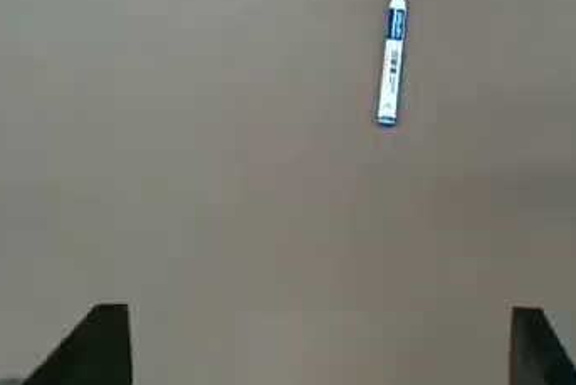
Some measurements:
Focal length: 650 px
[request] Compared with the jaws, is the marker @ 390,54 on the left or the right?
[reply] Right
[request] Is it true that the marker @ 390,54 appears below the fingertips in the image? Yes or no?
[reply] No
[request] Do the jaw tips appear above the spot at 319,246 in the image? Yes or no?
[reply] No
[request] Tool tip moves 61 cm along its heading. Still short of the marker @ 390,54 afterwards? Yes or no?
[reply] No
